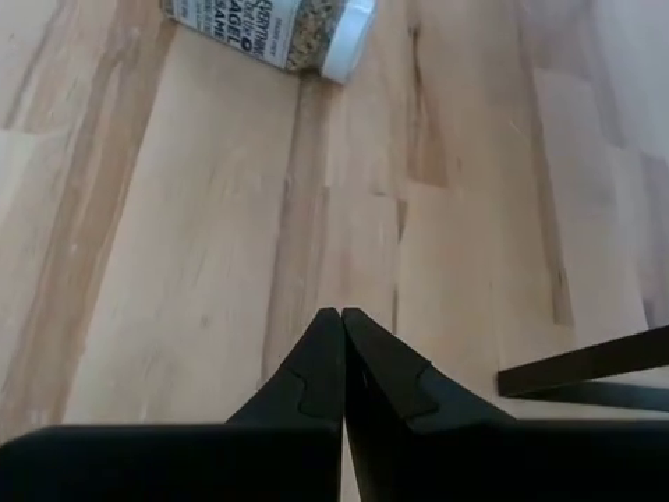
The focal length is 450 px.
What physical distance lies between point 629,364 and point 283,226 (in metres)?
0.138

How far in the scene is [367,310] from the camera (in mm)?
204

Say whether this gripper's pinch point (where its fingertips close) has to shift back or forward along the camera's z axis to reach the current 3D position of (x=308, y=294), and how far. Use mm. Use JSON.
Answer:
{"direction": "forward", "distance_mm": 89}

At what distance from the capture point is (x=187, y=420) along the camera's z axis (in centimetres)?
16.5

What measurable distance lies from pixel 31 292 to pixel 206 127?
0.353 feet

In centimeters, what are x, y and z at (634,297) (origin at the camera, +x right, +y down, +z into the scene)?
(15.7, 2.5, 24.9)

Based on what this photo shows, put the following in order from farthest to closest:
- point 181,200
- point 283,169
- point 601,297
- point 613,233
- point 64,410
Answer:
point 613,233 > point 601,297 > point 283,169 > point 181,200 > point 64,410

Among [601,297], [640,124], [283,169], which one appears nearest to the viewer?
[283,169]

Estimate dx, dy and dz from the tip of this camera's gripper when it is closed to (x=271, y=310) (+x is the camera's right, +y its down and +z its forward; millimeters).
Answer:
(-29, 6, 82)

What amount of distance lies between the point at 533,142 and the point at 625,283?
0.092 metres

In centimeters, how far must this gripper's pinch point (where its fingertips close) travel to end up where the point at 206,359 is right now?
8.8

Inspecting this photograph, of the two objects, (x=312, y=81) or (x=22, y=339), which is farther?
(x=312, y=81)

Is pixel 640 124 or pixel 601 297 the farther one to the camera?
pixel 640 124

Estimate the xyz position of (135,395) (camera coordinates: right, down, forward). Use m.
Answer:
(-0.074, 0.054, 0.163)

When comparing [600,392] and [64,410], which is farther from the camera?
[600,392]

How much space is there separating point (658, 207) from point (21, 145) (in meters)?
0.343

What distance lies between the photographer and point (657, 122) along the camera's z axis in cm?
31.6

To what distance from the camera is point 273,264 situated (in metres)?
0.200

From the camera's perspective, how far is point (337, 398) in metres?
0.065

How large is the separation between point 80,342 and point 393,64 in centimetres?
22.2

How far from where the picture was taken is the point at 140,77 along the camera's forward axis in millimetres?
219

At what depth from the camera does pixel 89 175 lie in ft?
0.630

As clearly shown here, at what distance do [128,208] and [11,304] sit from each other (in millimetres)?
59

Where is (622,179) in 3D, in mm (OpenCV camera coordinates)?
(172, -43, 284)

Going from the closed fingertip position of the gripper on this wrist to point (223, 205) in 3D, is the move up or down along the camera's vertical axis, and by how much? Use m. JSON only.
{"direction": "up", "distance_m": 0.039}

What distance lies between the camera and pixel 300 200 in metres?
0.217

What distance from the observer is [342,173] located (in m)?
0.230
